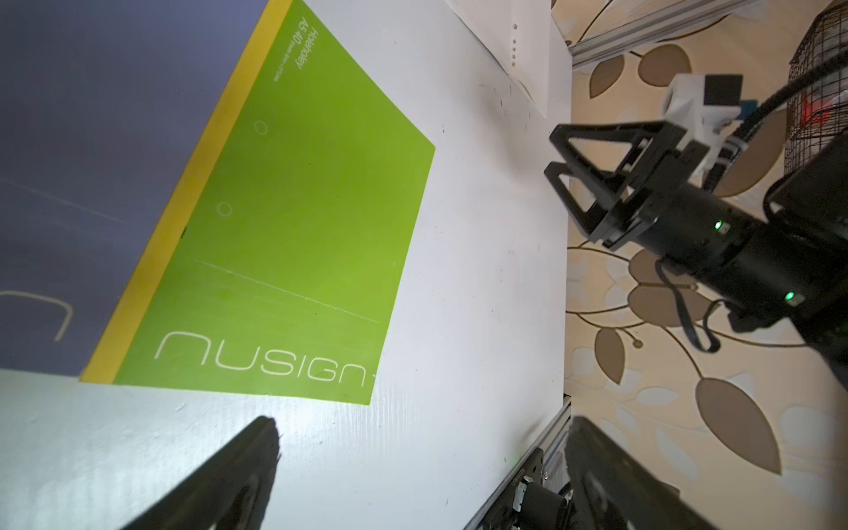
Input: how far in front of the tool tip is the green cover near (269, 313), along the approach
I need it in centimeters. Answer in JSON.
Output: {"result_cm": 7.8}
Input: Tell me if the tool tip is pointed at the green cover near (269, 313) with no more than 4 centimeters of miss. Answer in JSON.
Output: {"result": false}
